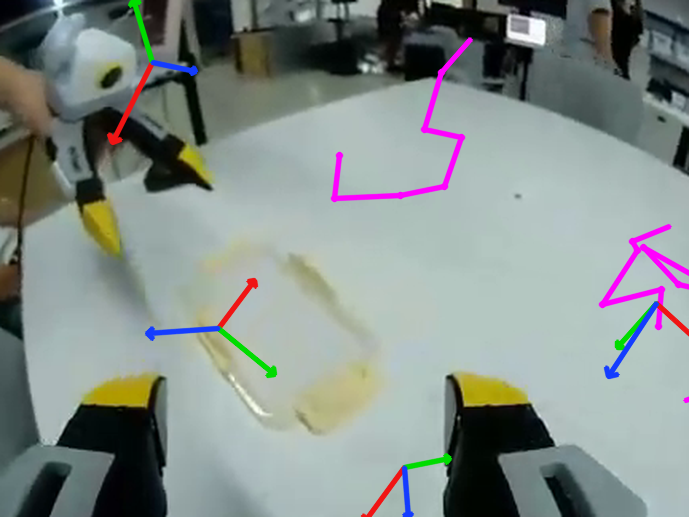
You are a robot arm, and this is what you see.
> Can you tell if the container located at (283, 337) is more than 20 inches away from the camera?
nope
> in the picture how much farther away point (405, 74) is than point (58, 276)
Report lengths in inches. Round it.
127 inches
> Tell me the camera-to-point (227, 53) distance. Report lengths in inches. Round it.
167 inches
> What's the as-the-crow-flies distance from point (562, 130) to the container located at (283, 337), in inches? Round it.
32 inches
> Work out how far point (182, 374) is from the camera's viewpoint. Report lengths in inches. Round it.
9 inches
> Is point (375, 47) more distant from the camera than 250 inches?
nope
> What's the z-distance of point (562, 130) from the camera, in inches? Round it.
27 inches
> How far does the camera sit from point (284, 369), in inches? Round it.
10 inches
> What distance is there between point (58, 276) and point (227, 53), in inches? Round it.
206 inches
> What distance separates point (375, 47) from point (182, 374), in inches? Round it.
191 inches
